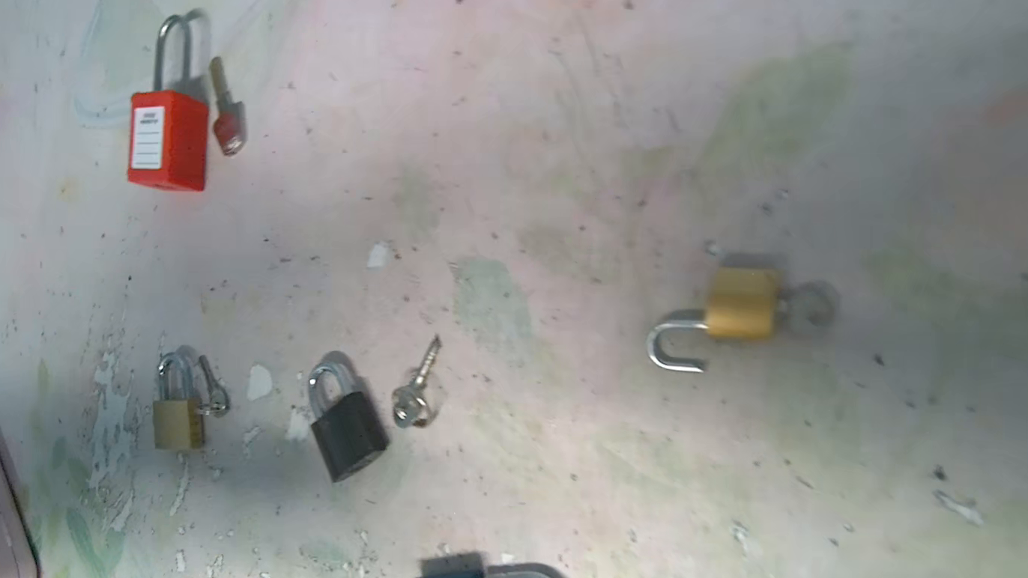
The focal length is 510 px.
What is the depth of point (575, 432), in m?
0.192
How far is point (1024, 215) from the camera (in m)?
0.136
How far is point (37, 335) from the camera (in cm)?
37.7
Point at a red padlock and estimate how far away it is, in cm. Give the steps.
Position in the image: (171, 118)
Edges: (132, 100), (206, 104)
Size in pixels = sqrt((206 - 132)^2 + (104 - 100)^2) = 74 px
Actual size: about 4.0 cm
Distance from the camera = focal length * actual size / size in pixels = 510 * 4.0 / 74 = 27.6 cm
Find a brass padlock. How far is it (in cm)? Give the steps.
Position in the image: (176, 408)
Edges: (173, 352), (179, 450)
Size in pixels = sqrt((179 - 173)^2 + (450 - 352)^2) = 98 px
Actual size: about 5.3 cm
Distance from the camera = focal length * actual size / size in pixels = 510 * 5.3 / 98 = 27.6 cm
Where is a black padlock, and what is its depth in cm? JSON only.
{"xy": [351, 436], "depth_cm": 22.7}
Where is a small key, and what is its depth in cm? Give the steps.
Position in the image: (231, 111)
Edges: (221, 59), (231, 155)
Size in pixels = sqrt((231 - 221)^2 + (155 - 59)^2) = 97 px
Actual size: about 5.1 cm
Distance from the camera = focal length * actual size / size in pixels = 510 * 5.1 / 97 = 26.8 cm
